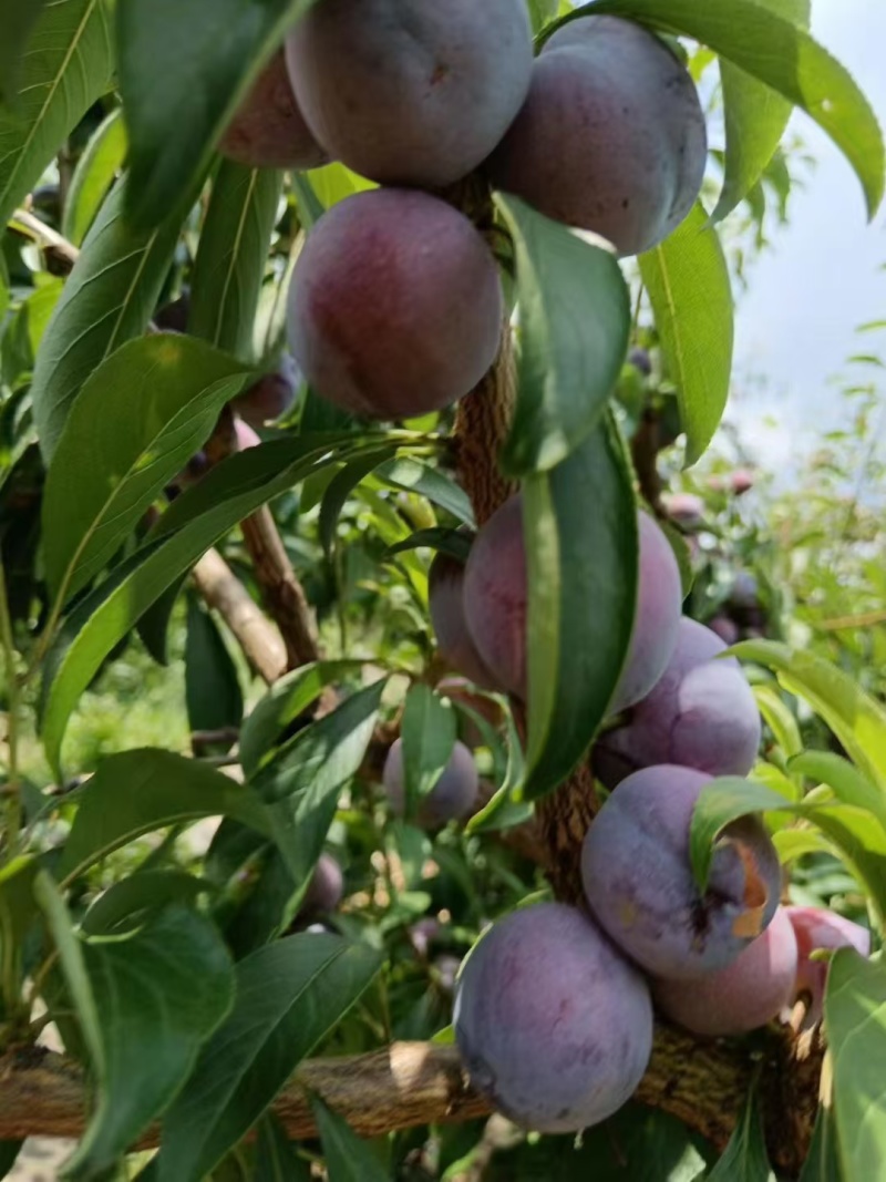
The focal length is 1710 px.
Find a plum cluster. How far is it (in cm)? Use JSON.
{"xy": [635, 861], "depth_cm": 44.3}
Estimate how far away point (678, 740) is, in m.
0.48
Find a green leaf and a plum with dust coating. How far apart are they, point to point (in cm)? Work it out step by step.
Green leaf: at (576, 600), depth ≈ 34.3 cm
Plum with dust coating: at (606, 135), depth ≈ 37.5 cm
Difference across the image ≈ 10.2 cm
Depth difference = 37.5 - 34.3 = 3.2 cm
Straight-line distance = sqrt(difference across the image^2 + depth difference^2) = sqrt(10.2^2 + 3.2^2) = 10.7 cm
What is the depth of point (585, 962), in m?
0.45
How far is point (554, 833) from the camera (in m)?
0.48
